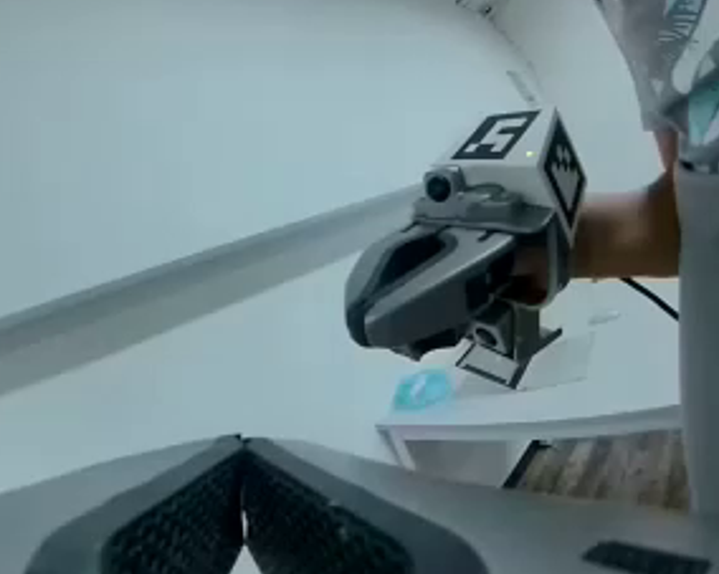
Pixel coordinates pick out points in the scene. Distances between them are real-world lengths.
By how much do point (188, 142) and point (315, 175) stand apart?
39.9 cm

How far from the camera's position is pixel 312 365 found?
3.880ft

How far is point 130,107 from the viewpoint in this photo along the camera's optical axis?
0.754m

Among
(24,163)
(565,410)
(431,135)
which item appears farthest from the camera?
(431,135)

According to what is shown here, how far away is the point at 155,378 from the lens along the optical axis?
2.863ft

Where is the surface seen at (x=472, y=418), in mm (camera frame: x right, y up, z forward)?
(307, -349, 1040)

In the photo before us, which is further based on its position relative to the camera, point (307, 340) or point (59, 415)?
point (307, 340)

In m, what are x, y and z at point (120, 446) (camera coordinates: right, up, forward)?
(-0.565, -0.419, 0.796)

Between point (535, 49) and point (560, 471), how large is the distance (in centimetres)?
272.5

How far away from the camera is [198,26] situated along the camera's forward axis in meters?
0.927

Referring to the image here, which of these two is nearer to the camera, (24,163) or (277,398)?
(24,163)

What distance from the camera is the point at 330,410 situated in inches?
47.33

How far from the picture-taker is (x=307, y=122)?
1132mm

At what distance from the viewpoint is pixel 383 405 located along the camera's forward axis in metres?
1.342

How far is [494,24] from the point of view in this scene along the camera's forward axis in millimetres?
2606

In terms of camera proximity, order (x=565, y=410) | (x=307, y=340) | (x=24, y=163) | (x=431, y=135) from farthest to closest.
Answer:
1. (x=431, y=135)
2. (x=307, y=340)
3. (x=565, y=410)
4. (x=24, y=163)

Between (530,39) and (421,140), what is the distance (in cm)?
192.5

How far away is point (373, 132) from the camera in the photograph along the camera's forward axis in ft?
4.372

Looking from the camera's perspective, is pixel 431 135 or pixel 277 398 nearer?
pixel 277 398

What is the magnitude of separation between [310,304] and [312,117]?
1.980ft

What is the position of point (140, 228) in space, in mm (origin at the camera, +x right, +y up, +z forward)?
(-483, 126, 747)

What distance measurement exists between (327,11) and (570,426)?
1.606 meters

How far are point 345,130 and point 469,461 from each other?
4.492 feet
